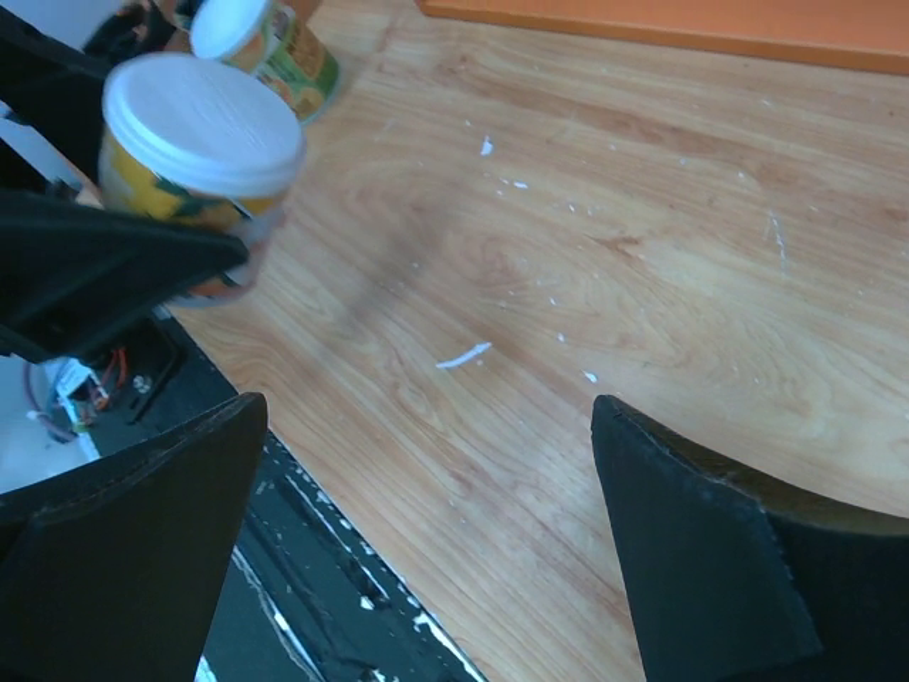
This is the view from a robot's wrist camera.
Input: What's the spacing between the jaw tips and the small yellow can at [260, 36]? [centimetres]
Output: 35.3cm
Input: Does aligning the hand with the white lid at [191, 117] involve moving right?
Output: nope
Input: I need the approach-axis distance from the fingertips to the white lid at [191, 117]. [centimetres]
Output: 9.5cm
